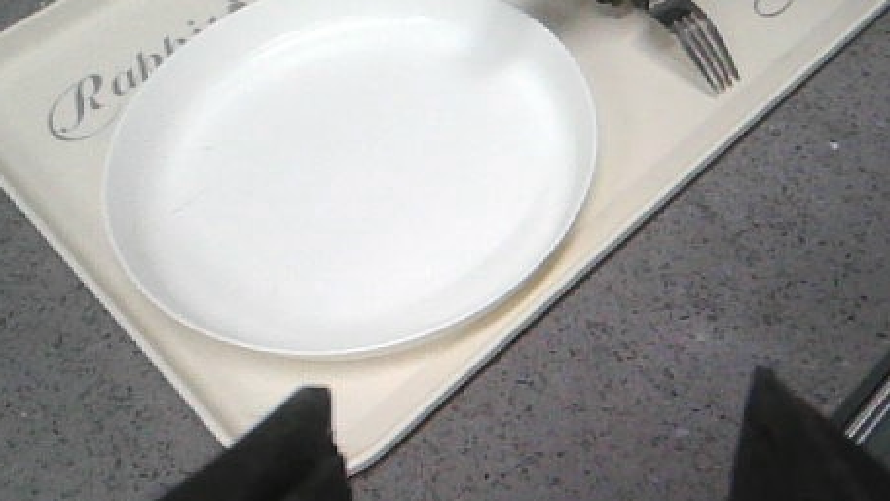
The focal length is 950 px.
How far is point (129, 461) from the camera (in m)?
0.312
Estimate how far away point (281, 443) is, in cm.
9.5
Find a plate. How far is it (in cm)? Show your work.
Location: (361, 158)
Edge pixels: (108, 166), (593, 166)
Size in pixels = 593 - 108 = 485 px
Real size ≈ 18.1 cm
Distance from the camera = focal length * real size / size in pixels = 950 * 18.1 / 485 = 35.5 cm
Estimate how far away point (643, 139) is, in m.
0.377
